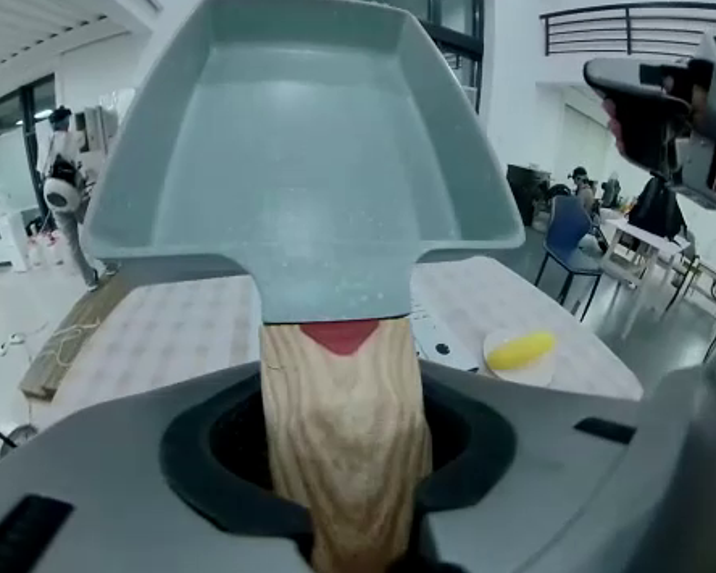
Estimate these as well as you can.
What distance separates the surface at (489, 129) from the camera? Reply in plain English.
I'd say 3.38 metres.
Which lies at the greater depth: the surface at (534, 199) or the surface at (466, 283)? Reply in plain English.
Farther: the surface at (534, 199)
Determine whether the surface at (166, 349) or the surface at (523, 54) is closer to the camera. Reply in plain English.
That would be the surface at (166, 349).
From where this photo was taken, how far away is the surface at (489, 105)? Reply in plain English.
It's about 3.16 metres away.
What's the distance from my viewpoint to the surface at (529, 44)? Reply in plain English.
Its depth is about 2.67 metres.
How far is it from the surface at (529, 44) over to the surface at (489, 129)? Reply in plain English.
About 2.14 metres apart.
